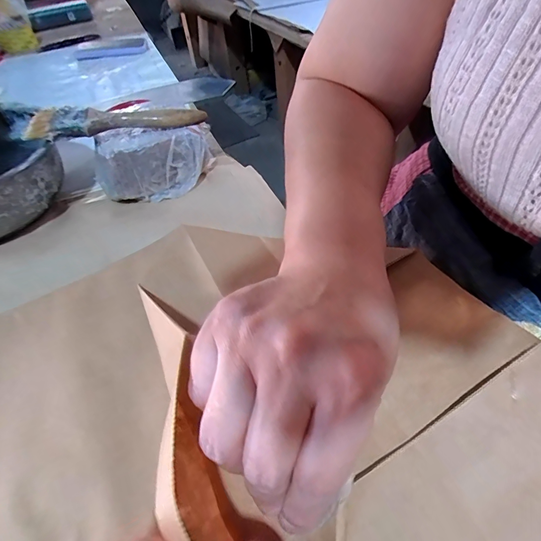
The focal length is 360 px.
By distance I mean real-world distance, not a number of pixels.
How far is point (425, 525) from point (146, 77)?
800mm

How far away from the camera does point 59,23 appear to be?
3.611 feet

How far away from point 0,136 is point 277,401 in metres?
0.539

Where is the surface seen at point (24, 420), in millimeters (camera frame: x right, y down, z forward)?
(-156, 95, 229)

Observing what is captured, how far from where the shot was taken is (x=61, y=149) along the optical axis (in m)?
0.464

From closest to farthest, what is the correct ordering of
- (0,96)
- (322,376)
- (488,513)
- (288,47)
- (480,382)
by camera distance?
1. (322,376)
2. (488,513)
3. (480,382)
4. (0,96)
5. (288,47)

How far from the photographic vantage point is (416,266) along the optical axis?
0.807 feet

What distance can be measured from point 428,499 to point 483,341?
8.8 cm

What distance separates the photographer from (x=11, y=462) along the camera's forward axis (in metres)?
0.211

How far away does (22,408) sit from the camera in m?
0.234

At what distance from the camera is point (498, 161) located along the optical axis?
0.187 metres

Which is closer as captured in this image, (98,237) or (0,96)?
(98,237)

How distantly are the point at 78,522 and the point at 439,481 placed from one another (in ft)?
0.590

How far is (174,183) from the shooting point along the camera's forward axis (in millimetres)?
411

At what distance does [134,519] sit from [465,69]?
0.932 feet

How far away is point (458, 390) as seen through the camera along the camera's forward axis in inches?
7.54

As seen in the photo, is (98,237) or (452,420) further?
(98,237)

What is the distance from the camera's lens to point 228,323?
5.57 inches

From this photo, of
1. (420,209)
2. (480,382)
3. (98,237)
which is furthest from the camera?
(98,237)

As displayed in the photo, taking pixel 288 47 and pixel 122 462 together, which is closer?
pixel 122 462

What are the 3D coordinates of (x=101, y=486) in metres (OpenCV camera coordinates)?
(-0.092, 0.117, 0.196)

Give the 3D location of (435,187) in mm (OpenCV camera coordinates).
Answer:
(140, -70, 308)

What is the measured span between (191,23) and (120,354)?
2.473 m
